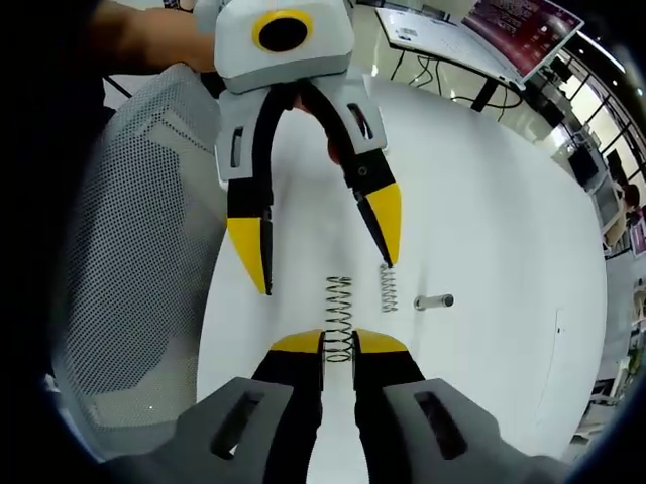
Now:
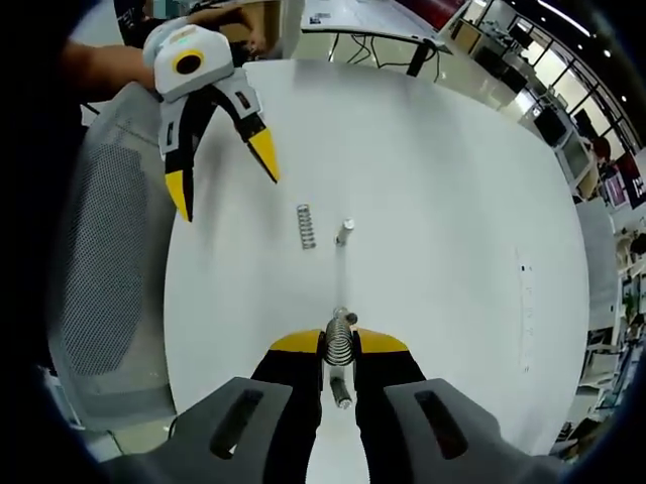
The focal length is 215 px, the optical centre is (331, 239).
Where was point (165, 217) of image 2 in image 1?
[208, 237]
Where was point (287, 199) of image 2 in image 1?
[365, 248]
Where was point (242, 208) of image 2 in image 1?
[314, 252]
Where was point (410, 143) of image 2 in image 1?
[486, 196]
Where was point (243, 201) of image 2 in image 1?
[316, 243]
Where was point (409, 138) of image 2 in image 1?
[485, 190]
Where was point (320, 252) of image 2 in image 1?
[399, 317]
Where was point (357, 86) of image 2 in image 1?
[435, 118]
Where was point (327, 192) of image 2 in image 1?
[411, 247]
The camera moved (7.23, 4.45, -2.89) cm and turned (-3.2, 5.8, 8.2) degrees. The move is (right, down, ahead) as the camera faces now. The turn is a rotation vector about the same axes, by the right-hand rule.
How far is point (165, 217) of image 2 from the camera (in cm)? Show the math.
Same point in image 1: (208, 237)
Lens distortion: too large to triangulate
Estimated depth ≈ 25.7 cm
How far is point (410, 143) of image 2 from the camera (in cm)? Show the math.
Same point in image 1: (486, 196)
Lens distortion: too large to triangulate
Estimated depth ≈ 31.9 cm
